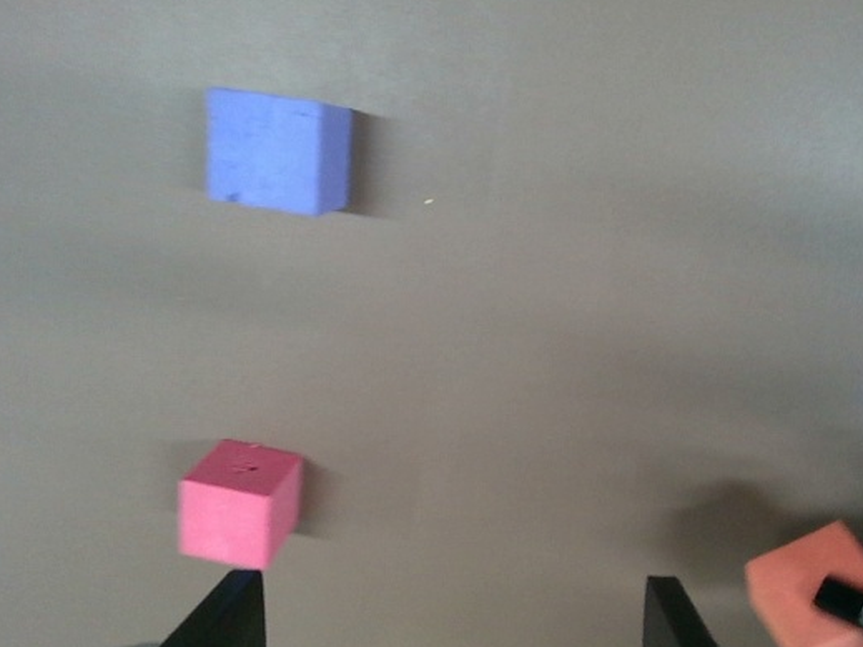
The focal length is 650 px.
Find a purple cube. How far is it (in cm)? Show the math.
Pixel: (278, 148)
Opposite edges: (207, 144), (352, 162)
Size in pixels = √((352 − 207)² + (162 − 144)²) = 146 px
True size ≈ 8.3 cm
Depth = focal length × true size ÷ size in pixels = 650 × 8.3 ÷ 146 = 37.0 cm
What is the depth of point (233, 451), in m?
0.458
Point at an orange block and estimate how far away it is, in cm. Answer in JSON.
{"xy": [805, 597], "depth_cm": 37.9}
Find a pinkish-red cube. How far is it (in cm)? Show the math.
Pixel: (238, 501)
Opposite edges: (227, 565), (249, 442)
Size in pixels = √((249 − 227)² + (565 − 442)²) = 125 px
True size ≈ 8.6 cm
Depth = focal length × true size ÷ size in pixels = 650 × 8.6 ÷ 125 = 44.7 cm
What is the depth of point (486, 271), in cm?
41.5
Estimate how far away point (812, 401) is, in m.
0.429
